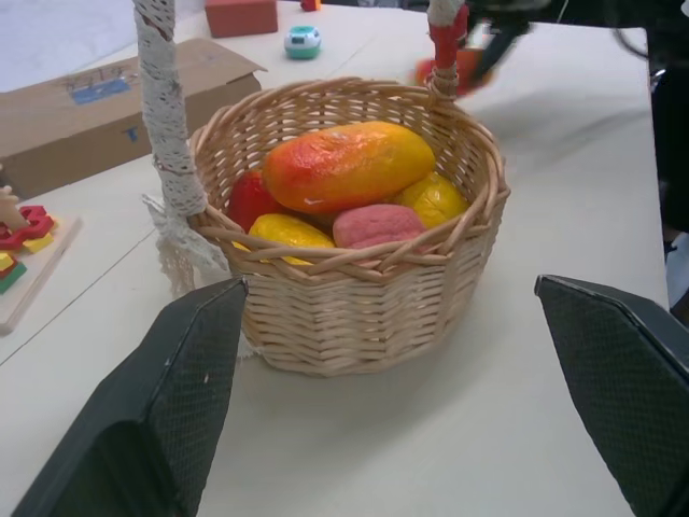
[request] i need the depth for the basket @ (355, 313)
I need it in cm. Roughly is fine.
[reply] 21 cm
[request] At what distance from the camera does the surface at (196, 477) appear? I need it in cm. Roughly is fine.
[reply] 7 cm
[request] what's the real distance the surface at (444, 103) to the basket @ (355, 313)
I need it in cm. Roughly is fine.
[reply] 16 cm
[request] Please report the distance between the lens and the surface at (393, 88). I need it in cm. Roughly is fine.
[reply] 30 cm
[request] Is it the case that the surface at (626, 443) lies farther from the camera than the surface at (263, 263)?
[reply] no
